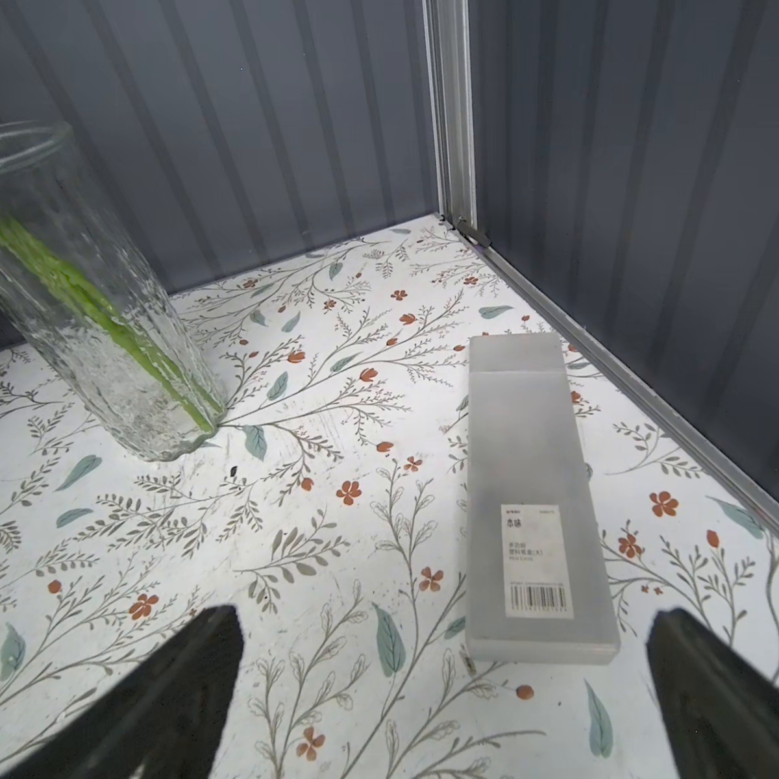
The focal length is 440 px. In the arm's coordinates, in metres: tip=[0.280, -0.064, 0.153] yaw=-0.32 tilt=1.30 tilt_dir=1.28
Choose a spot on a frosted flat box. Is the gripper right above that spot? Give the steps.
Frosted flat box: at (533, 471)
Spot straight below the gripper: (477, 765)
Offset right in the picture ~ 0.039 m
Offset up in the picture ~ 0.124 m
Picture right, in the arm's axes = (cos(yaw), sin(yaw)) = (cos(-0.32), sin(-0.32)) = (0.949, -0.315)
Picture up, in the arm's axes = (-sin(yaw), cos(yaw)) = (0.315, 0.949)
Move = offset right * picture right + offset up * picture up = 0.039 * (0.949, -0.315) + 0.124 * (0.315, 0.949) = (0.076, 0.105) m
Target = tip + move = (0.280, -0.064) + (0.076, 0.105) = (0.356, 0.041) m
Length of the move = sqrt(0.076**2 + 0.105**2) = 0.130 m
Lined up (within 0.02 m)? 0.130 >= 0.02, so no
